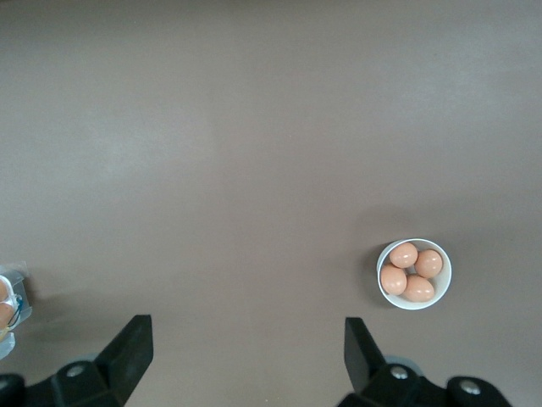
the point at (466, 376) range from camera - 59 cm.
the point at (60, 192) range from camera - 56 cm.
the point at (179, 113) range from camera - 54 cm.
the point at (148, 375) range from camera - 60 cm.
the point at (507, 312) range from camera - 57 cm.
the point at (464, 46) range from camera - 52 cm.
